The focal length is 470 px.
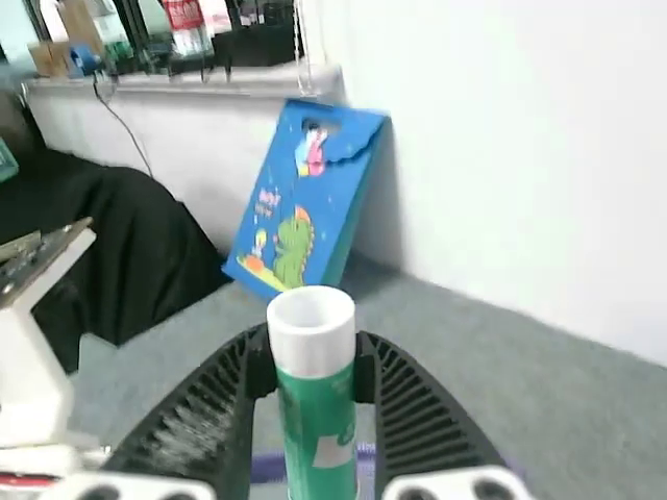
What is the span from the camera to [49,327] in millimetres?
963

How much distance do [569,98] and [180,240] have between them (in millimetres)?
589

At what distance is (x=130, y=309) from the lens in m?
0.823

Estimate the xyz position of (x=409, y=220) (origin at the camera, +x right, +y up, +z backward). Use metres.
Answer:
(0.083, 0.039, -0.597)

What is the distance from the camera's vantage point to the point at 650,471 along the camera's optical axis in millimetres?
350

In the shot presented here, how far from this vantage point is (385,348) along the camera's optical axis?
118 mm

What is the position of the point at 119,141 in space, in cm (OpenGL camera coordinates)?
(-60.4, 29.5, -127.1)

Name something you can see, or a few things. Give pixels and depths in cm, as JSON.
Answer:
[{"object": "blue gift bag", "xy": [307, 199], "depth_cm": 60.4}, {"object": "glue stick", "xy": [311, 411], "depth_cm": 11.7}]

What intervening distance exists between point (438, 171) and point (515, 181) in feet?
0.305

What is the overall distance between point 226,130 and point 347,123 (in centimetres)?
34.3

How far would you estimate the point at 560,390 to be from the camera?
42.8 centimetres

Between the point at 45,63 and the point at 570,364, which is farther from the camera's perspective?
the point at 45,63

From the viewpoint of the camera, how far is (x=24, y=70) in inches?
64.86

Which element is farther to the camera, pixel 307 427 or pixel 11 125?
pixel 11 125

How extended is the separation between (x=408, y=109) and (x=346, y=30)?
0.394 feet

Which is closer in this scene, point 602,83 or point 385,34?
point 602,83

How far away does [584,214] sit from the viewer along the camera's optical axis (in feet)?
1.413

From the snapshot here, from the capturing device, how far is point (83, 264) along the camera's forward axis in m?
0.867
